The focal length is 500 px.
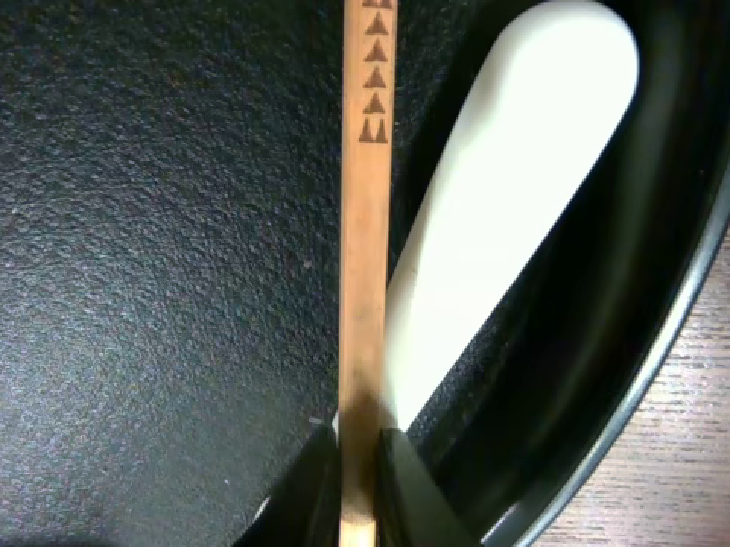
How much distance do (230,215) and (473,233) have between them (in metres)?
0.046

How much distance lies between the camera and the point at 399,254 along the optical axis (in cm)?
9.3

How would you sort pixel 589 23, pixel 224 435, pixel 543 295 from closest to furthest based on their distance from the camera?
1. pixel 589 23
2. pixel 543 295
3. pixel 224 435

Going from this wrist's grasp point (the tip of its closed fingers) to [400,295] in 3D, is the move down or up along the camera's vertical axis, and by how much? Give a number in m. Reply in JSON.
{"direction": "up", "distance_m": 0.031}

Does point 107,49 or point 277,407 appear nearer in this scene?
point 107,49

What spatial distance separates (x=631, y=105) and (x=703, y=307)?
0.157 ft

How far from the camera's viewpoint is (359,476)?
87 millimetres

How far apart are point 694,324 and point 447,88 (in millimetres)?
69

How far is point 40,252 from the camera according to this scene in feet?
0.327

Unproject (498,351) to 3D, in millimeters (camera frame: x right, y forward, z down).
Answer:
(27, 100, 16)

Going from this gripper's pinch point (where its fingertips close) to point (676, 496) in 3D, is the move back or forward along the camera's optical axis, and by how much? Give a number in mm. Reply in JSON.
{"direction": "forward", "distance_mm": 23}

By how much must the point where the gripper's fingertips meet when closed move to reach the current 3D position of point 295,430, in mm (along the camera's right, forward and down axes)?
(-14, 18, 1)

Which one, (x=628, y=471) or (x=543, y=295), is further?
(x=628, y=471)

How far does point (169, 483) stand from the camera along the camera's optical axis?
122 mm

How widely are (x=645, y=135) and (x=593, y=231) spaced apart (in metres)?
0.017

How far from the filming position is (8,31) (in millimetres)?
84

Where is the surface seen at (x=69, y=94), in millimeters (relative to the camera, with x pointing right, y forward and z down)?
(-53, 87, -32)

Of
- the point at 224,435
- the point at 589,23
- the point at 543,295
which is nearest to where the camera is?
the point at 589,23

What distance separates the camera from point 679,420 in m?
0.109

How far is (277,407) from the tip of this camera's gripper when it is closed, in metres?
0.024

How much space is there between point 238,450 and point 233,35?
0.089 m

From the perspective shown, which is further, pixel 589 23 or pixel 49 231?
pixel 49 231

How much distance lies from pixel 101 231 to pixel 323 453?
0.202 ft

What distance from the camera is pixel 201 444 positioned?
0.381 ft

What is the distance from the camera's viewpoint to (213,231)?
0.096m

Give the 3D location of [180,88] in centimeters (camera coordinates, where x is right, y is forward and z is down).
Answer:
(-3.3, 8.6, -3.3)

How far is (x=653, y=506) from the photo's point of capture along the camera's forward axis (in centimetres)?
11.9
